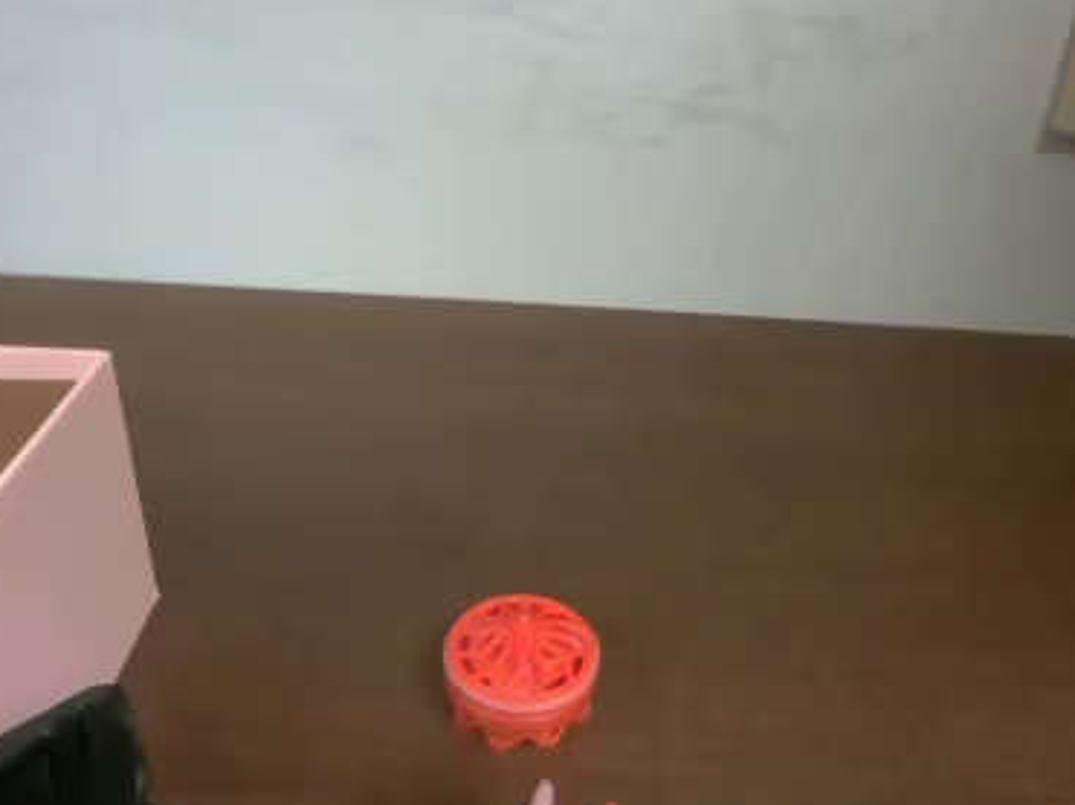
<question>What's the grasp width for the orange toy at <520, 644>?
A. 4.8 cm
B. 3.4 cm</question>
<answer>A.</answer>
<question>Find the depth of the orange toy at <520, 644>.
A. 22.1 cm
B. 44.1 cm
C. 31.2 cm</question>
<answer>C.</answer>
